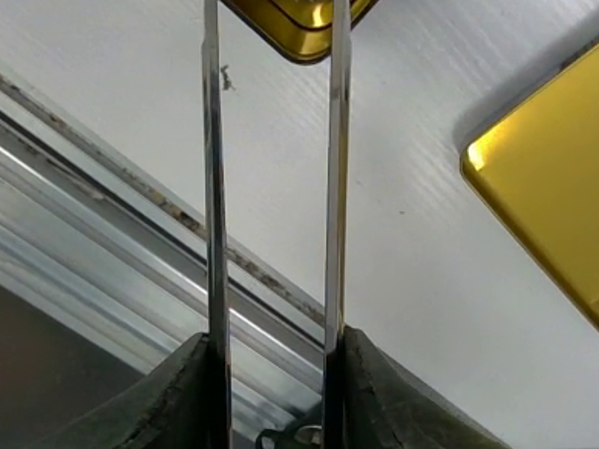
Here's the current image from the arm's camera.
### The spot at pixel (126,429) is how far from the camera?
0.084 m

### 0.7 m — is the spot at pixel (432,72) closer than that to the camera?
yep

